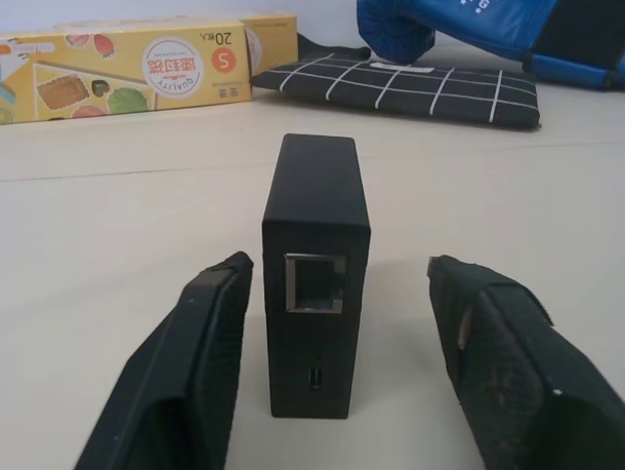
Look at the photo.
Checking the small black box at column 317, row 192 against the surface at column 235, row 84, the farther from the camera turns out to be the surface at column 235, row 84.
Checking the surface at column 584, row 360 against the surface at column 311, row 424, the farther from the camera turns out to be the surface at column 311, row 424.
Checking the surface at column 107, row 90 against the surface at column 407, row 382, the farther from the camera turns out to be the surface at column 107, row 90.
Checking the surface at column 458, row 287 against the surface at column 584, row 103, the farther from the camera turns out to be the surface at column 584, row 103.
